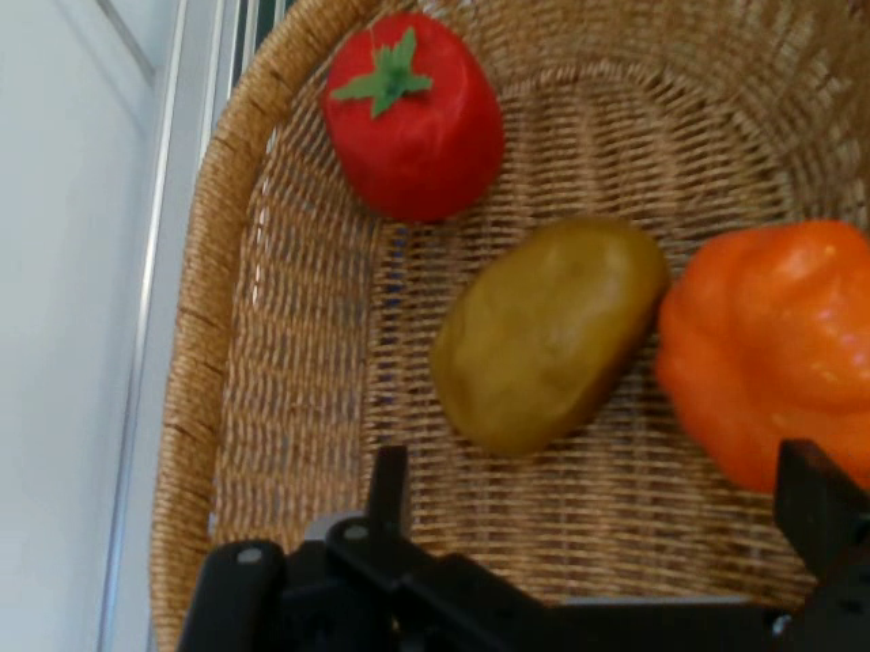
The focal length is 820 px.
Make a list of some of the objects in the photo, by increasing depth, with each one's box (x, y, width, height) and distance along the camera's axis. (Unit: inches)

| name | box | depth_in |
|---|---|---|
| orange bell pepper | [655, 220, 215, 273] | 8.7 |
| brown potato | [430, 219, 239, 236] | 10.3 |
| red tomato | [322, 14, 182, 207] | 11.6 |
| wicker basket | [151, 0, 719, 651] | 13.5 |

